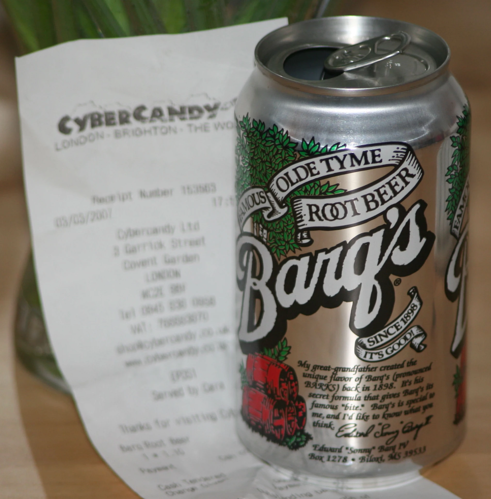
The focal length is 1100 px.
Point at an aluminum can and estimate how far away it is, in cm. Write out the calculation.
Pixel: (350, 250)
Edges: (350, 16), (354, 484)
Size in the image = √((354 - 350)² + (484 - 16)²) = 468 px
Actual size ≈ 13.1 cm
Depth = focal length · actual size / size in the image = 1100 · 13.1 / 468 = 30.8 cm
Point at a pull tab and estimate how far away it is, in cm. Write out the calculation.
Pixel: (365, 53)
Edges: (324, 67), (410, 38)
Size in the image = √((410 - 324)² + (67 - 38)²) = 91 px
Actual size ≈ 2.6 cm
Depth = focal length · actual size / size in the image = 1100 · 2.6 / 91 = 31.4 cm
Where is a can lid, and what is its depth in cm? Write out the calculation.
Pixel: (353, 55)
Edges: (256, 55), (449, 56)
Size in the image = √((449 - 256)² + (56 - 55)²) = 193 px
Actual size ≈ 5.5 cm
Depth = focal length · actual size / size in the image = 1100 · 5.5 / 193 = 31.3 cm
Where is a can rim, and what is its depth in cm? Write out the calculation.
Pixel: (350, 92)
Edges: (256, 63), (447, 66)
Size in the image = √((447 - 256)² + (66 - 63)²) = 191 px
Actual size ≈ 5.0 cm
Depth = focal length · actual size / size in the image = 1100 · 5.0 / 191 = 28.8 cm
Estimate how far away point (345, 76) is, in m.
0.304
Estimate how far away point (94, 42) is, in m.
0.346
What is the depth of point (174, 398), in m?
0.369
